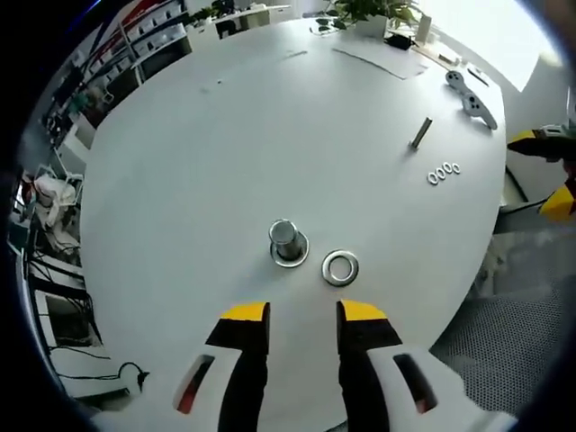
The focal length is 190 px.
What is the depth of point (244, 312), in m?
0.09
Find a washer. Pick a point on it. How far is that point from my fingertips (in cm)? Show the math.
Where the fingertips would meet: pixel (296, 292), depth ≈ 12.4 cm
Washer: pixel (335, 281), depth ≈ 17.6 cm
Forward = object depth - fingertip depth = 17.6 - 12.4 = 5.2 cm
Right of the fingertips ≈ 3.6 cm
Down from the fingertips ≈ 1.0 cm
Straight-line distance = sqrt(forward^2 + right^2 + down^2) = sqrt(5.2^2 + 3.6^2 + 1.0^2) = 6.4 cm
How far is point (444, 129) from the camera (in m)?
0.26
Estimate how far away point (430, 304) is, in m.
0.16
